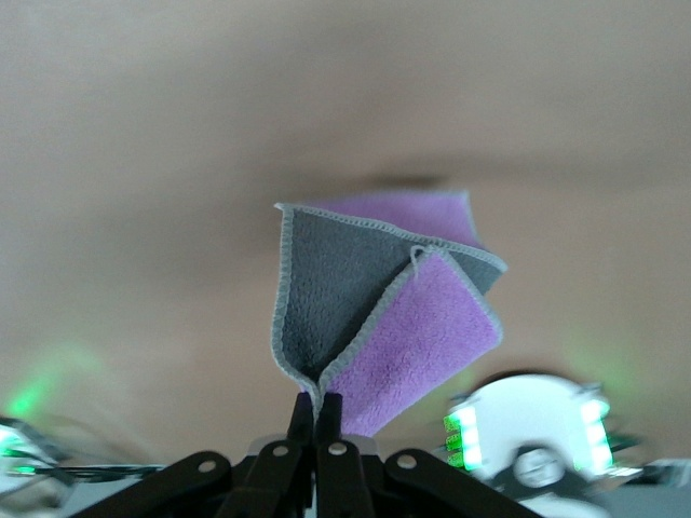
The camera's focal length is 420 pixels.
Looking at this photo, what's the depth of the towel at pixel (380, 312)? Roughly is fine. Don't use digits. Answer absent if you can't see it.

One hundred seventy-seven millimetres

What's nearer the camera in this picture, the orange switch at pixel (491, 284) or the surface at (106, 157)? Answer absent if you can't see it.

absent

